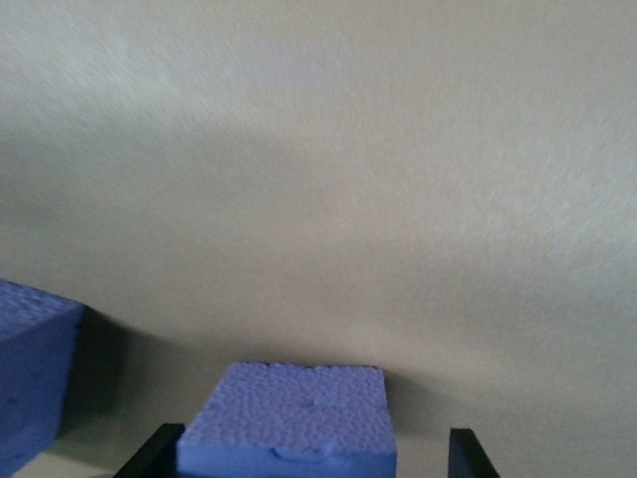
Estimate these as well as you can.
The gap between the jaw tips and the purple block near (287, 463) is about 54 mm.
